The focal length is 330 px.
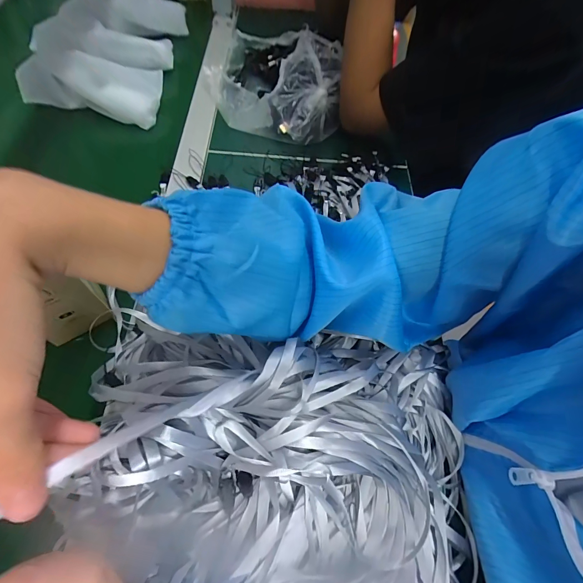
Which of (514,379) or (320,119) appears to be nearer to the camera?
(514,379)

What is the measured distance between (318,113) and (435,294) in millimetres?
351

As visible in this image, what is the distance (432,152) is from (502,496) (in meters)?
0.413

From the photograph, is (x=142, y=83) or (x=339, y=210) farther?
(x=142, y=83)

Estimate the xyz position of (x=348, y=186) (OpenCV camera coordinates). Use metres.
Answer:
(0.076, -0.140, 0.435)

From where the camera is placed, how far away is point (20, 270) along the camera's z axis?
12.0 centimetres

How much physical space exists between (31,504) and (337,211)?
1.233 ft

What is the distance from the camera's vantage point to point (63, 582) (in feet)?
0.536

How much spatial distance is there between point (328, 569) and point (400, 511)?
67 millimetres

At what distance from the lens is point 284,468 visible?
8.88 inches

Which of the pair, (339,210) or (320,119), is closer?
(339,210)

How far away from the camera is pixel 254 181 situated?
0.450 meters

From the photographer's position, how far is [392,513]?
254 millimetres

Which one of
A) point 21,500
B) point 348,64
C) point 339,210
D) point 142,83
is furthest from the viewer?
point 142,83

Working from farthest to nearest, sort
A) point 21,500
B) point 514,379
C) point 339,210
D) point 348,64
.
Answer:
1. point 348,64
2. point 339,210
3. point 514,379
4. point 21,500

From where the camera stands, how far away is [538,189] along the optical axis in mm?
192

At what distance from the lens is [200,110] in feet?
1.675

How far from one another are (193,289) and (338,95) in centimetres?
44.2

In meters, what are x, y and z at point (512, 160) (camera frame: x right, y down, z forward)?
(0.133, -0.079, 0.196)

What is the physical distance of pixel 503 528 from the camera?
0.768ft

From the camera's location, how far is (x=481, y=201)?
0.686ft

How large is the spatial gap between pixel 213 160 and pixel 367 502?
448 mm

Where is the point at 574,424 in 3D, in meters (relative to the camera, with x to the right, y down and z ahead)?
(0.175, 0.082, 0.202)
